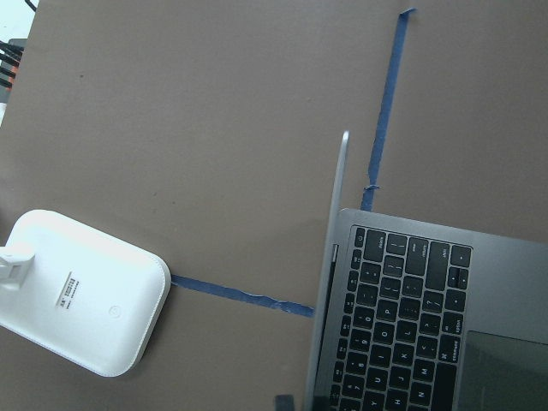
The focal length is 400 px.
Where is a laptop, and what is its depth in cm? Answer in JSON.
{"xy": [431, 321], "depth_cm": 30.3}
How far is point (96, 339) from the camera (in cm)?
37.0
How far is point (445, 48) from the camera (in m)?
0.39
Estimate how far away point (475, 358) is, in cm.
29.7
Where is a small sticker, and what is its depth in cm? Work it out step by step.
Position in the image: (71, 286)
Endpoints: (62, 307), (74, 278)
Size in the image = √((74 − 62)² + (307 − 278)²) = 31 px
Actual size ≈ 2.9 cm
Depth = focal length × actual size ÷ size in the image = 400 × 2.9 ÷ 31 = 37.4 cm
